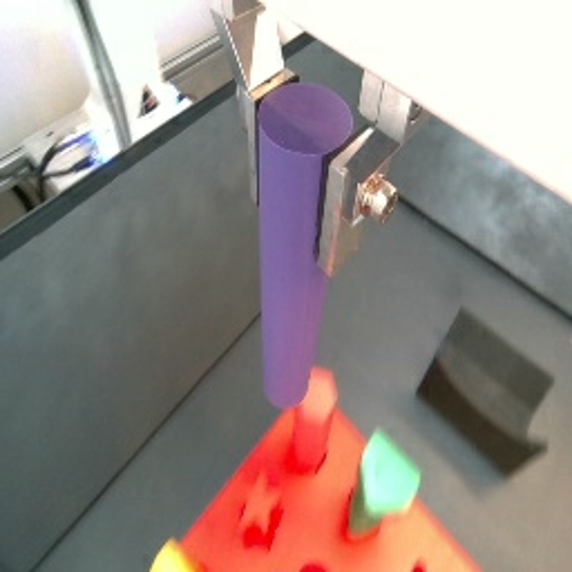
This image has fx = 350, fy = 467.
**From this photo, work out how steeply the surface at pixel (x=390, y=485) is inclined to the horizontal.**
1°

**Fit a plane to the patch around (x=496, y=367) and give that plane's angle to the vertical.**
42°

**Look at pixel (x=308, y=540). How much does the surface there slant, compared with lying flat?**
2°

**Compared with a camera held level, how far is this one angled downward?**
52°

